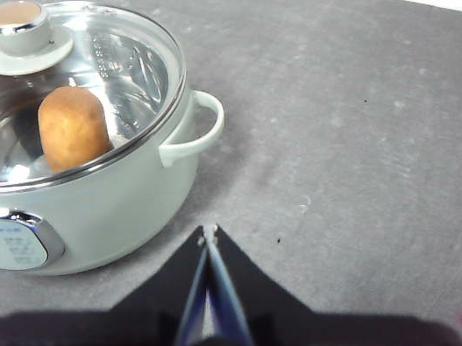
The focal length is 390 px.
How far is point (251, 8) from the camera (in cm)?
66.5
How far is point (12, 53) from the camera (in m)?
0.293
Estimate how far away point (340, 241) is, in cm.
37.0
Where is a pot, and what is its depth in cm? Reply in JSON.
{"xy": [5, 213], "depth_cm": 26.5}
